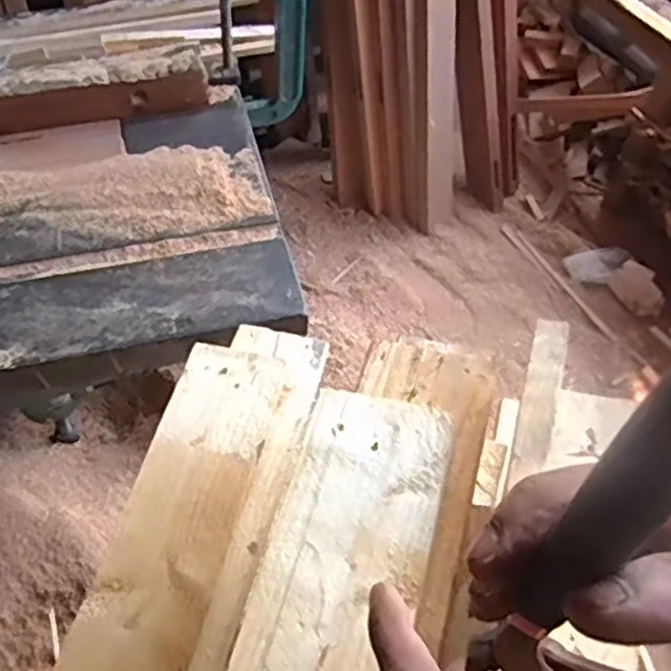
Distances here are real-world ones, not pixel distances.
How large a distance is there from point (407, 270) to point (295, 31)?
0.847 m

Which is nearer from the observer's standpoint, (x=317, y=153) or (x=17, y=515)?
(x=17, y=515)

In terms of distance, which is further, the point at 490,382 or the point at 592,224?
the point at 592,224

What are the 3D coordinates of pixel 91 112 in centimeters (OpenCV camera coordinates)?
(-32.3, -29.5, 94.1)

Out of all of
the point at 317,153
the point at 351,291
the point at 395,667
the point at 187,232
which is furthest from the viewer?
the point at 317,153

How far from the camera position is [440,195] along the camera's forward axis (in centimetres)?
188.9

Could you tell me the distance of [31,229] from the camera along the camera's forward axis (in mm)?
820

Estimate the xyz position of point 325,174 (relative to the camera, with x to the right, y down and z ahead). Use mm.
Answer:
(-28, -445, 2005)

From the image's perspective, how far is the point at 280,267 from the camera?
78.8 cm

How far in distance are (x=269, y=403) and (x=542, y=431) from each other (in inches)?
8.97

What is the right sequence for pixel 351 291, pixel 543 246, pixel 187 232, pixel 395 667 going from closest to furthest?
pixel 395 667 < pixel 187 232 < pixel 351 291 < pixel 543 246

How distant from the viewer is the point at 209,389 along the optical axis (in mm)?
520

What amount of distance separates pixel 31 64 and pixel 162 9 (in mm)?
271

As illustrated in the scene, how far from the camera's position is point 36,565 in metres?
1.090

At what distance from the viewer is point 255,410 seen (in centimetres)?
50.9

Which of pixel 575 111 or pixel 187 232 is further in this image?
pixel 575 111

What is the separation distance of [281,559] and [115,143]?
725mm

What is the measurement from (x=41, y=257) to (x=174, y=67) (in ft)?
1.054

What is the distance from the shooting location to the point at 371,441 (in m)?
0.369

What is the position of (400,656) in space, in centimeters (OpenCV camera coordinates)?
(2.0, 9.9, 23.3)

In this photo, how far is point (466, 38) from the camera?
173.7cm

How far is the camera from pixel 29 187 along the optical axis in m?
0.866

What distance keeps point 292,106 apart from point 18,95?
0.385 metres
